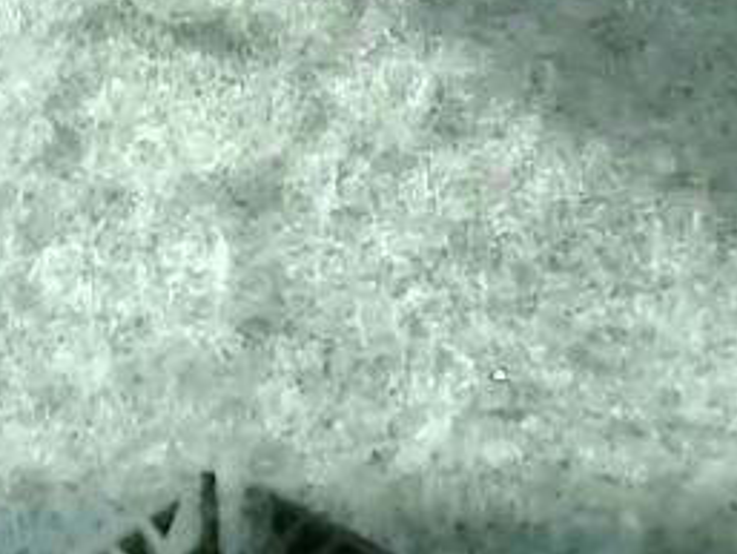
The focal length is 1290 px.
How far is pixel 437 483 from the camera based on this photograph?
0.510 feet

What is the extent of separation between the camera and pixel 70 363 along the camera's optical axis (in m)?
0.158

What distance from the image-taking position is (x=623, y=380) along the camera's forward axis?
0.526ft

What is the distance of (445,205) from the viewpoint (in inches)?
6.53

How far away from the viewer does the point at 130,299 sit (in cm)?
16.0

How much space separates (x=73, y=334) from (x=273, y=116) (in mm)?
38

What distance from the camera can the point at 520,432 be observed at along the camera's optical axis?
6.22 inches

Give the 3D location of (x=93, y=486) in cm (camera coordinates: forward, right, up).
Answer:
(15.3, -3.3, -2.5)

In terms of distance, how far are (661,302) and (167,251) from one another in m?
0.062

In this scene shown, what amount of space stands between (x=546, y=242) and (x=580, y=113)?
0.73 inches

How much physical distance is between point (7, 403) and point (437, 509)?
0.054 meters

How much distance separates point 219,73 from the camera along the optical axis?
170mm

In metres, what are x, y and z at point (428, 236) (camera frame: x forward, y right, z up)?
(0.165, 0.008, 0.005)

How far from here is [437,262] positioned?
6.44 inches

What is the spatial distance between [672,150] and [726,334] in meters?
0.025

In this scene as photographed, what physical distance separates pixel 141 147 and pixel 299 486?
4.8 cm

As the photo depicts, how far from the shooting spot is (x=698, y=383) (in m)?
0.161

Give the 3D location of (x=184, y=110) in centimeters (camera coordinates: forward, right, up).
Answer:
(16.8, -2.4, 2.2)
